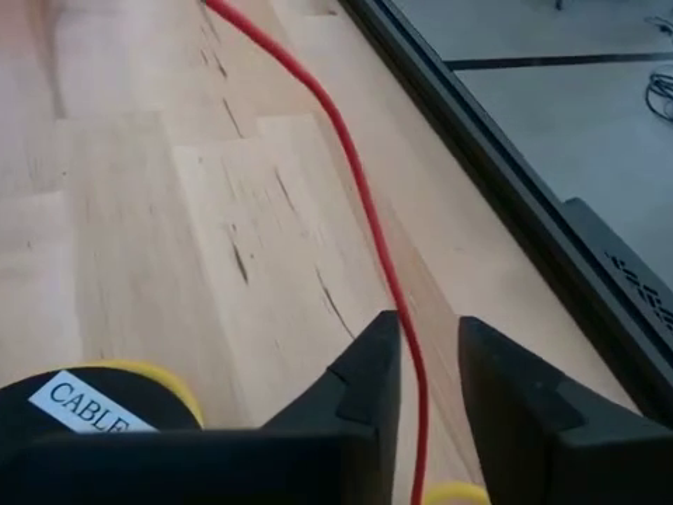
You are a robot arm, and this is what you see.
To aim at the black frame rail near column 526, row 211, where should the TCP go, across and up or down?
right by 0.054 m, then up by 0.000 m

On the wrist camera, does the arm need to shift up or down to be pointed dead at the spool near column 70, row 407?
down

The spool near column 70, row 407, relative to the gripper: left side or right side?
left

